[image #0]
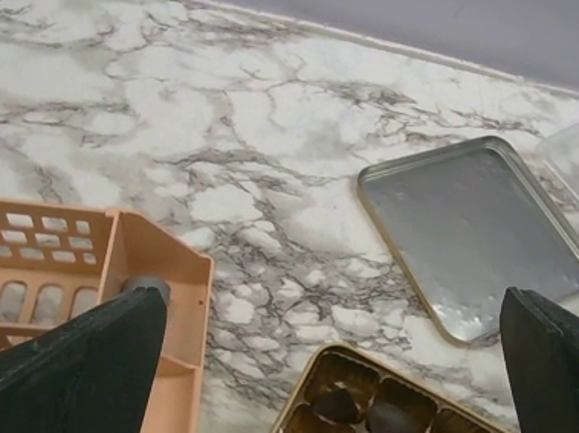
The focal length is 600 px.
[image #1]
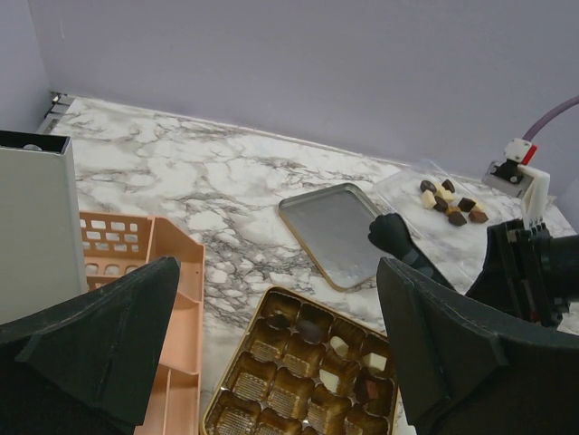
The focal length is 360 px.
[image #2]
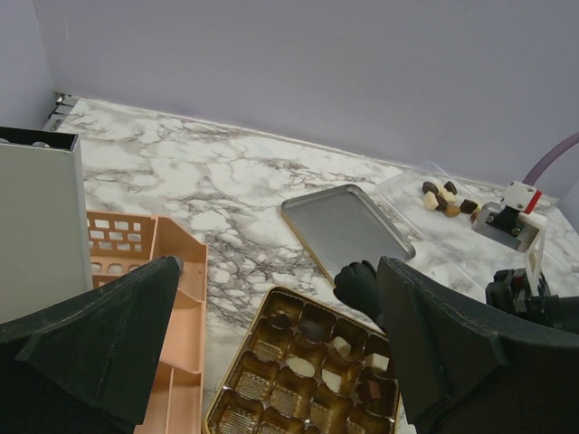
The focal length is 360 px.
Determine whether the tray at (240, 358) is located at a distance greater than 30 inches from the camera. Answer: nope
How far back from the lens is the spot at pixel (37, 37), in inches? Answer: 22 inches
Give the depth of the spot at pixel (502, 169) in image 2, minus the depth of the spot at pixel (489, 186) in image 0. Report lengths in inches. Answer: 11 inches
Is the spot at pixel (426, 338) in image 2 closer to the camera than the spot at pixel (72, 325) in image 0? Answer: yep
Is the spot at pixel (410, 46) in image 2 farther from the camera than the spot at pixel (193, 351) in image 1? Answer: yep
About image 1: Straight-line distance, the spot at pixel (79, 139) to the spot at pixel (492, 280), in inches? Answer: 24 inches
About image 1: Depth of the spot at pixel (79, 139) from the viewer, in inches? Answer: 23 inches
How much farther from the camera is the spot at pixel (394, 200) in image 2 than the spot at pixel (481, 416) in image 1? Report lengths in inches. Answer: 25 inches
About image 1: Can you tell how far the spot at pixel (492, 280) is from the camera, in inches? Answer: 13 inches
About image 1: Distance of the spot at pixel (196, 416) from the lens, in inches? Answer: 13 inches
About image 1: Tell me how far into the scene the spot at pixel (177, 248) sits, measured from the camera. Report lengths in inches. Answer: 18 inches
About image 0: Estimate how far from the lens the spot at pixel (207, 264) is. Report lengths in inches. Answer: 17 inches
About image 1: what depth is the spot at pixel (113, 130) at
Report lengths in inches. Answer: 24 inches
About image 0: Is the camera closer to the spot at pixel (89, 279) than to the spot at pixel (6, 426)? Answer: nope
